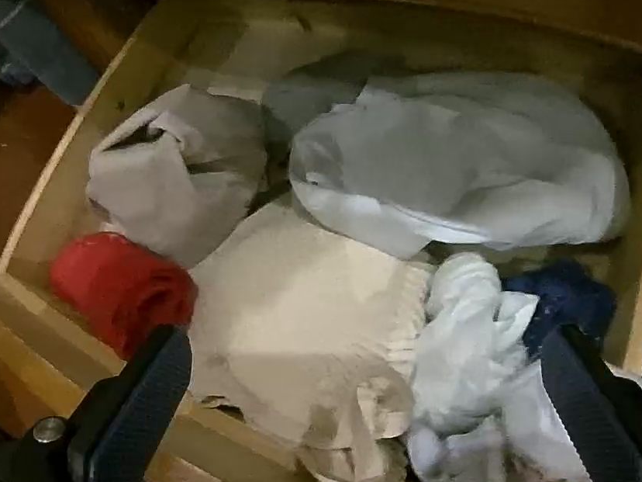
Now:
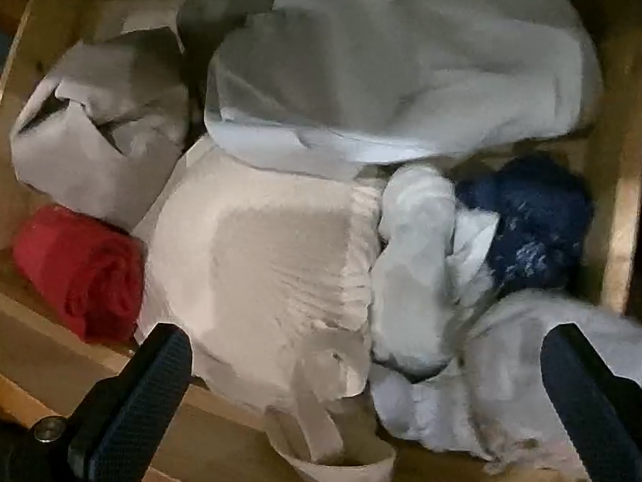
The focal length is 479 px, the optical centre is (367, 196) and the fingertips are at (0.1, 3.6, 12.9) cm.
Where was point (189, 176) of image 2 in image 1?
[258, 230]
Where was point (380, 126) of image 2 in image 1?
[443, 210]
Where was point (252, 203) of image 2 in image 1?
[314, 263]
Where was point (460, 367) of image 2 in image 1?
[497, 419]
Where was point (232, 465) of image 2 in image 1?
out of view
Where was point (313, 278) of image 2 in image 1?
[363, 336]
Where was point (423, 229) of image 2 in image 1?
[472, 300]
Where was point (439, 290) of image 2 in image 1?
[481, 353]
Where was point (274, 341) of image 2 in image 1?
[319, 385]
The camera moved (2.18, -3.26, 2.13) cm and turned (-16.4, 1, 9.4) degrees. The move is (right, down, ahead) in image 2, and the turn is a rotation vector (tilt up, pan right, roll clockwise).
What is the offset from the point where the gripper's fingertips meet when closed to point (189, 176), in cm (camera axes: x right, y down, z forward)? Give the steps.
In image 1: (258, 230)
Lens distortion: small
With the camera's turn undone = (258, 230) rotated by (16.4, -1, -9.4) degrees = (243, 110)
Shift in y = 110 - 176 = -66 px
Pixels from centre = 110 - 196 = -86 px
Depth = (focal length * move down - pixels from centre * move ahead) / shift = (479 * (-3.26) - (-86) * 2.13) / (-66) = (-1561.54 - (-183.18)) / (-66) = -1378.36 / (-66) = 20.9 cm
Right of the camera ~ -8.2 cm
Down from the camera ~ -0.9 cm
Offset = (right, down, depth) - fingertips = (-8.2, -0.9, 20.9) - (0.1, 3.6, 12.9) = (-8.3, -4.5, 8.0) cm
If I closed now, would that point be between the fingertips? no
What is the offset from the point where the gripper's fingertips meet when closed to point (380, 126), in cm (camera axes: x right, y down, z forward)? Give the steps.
In image 1: (443, 210)
Lens distortion: small
With the camera's turn undone = (443, 210) rotated by (16.4, -1, -9.4) degrees = (427, 58)
Shift in y = 58 - 126 = -68 px
Pixels from centre = 58 - 196 = -138 px
Depth = (focal length * move down - pixels from centre * move ahead) / shift = (479 * (-3.26) - (-138) * 2.13) / (-68) = (-1561.54 - (-293.94)) / (-68) = -1267.6 / (-68) = 18.6 cm
Right of the camera = (x - centre x) * depth / focal length = (380 - 367) * 18.6 / 479 = 0.5 cm
Down from the camera = (y - centre y) * depth / focal length = (126 - 196) * 18.6 / 479 = -2.7 cm
Offset = (right, down, depth) - fingertips = (0.5, -2.7, 18.6) - (0.1, 3.6, 12.9) = (0.4, -6.3, 5.7) cm
If I closed now, would that point be between the fingertips? no
